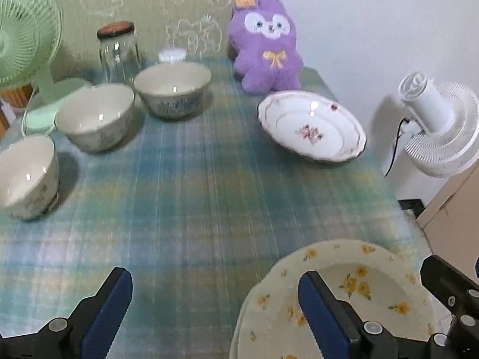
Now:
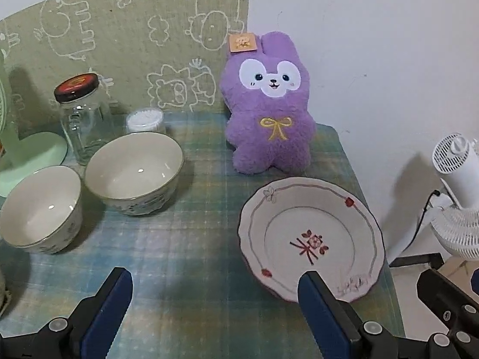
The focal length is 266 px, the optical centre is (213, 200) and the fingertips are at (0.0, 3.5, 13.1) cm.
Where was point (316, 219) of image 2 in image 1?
[312, 119]
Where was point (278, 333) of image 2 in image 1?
[299, 184]
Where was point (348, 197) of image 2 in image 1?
[332, 104]
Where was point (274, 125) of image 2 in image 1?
[273, 57]
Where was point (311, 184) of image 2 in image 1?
[304, 95]
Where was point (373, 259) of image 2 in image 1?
[357, 139]
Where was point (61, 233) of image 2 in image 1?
[121, 121]
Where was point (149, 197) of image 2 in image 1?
[191, 95]
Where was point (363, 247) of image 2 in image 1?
[349, 134]
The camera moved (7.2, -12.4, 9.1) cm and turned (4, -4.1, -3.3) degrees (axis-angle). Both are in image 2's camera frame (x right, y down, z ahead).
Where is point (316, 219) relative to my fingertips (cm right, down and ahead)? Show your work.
Same point in image 1: (312, 119)
Lens distortion: too large to triangulate
Depth ≈ 32.5 cm
Right of the camera ≈ 13.4 cm
Down from the camera ≈ 2.4 cm
Offset = (right, down, depth) - fingertips = (13.4, 2.4, 32.5) - (0.0, 3.5, 13.1) = (13.4, -1.1, 19.4) cm
Is that point where the fingertips would close? no
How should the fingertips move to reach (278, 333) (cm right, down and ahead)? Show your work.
Same point in image 1: (299, 184)
Lens distortion: too large to triangulate
Depth ≈ 24.0 cm
Right of the camera ≈ 6.7 cm
Down from the camera ≈ 13.5 cm
Offset = (right, down, depth) - fingertips = (6.7, 13.5, 24.0) - (0.0, 3.5, 13.1) = (6.7, 10.0, 10.9) cm
Is that point where the fingertips would close? no
